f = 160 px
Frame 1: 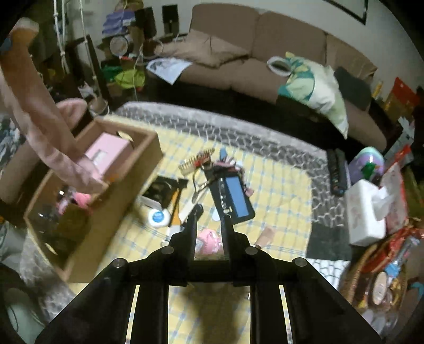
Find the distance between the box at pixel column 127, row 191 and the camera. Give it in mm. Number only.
298
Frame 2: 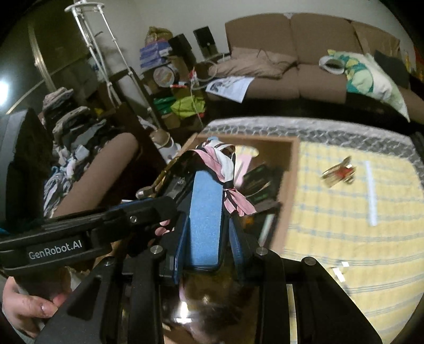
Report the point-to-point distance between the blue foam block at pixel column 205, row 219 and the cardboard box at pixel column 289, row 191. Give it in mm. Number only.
128
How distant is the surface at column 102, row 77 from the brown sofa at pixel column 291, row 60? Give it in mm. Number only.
1384
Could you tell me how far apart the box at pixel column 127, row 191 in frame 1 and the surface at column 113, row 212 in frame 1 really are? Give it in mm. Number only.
53
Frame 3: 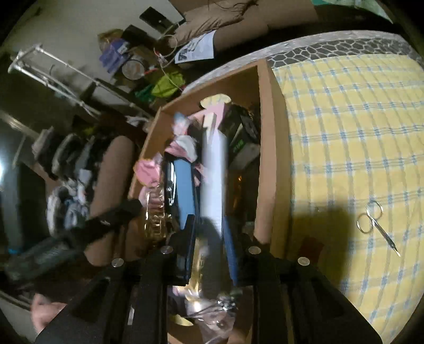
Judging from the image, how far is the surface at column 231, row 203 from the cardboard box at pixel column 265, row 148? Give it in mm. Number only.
81
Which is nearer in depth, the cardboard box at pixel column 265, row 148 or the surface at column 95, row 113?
cardboard box at pixel column 265, row 148
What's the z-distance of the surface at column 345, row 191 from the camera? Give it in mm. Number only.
136
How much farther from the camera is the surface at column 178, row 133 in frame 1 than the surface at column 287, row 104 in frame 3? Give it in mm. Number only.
239
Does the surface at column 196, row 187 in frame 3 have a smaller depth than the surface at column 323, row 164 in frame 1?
yep
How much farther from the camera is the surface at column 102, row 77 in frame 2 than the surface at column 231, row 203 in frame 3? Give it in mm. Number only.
635
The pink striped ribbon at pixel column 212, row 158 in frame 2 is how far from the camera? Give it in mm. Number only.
140
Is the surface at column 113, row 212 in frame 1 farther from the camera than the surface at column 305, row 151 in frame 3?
yep
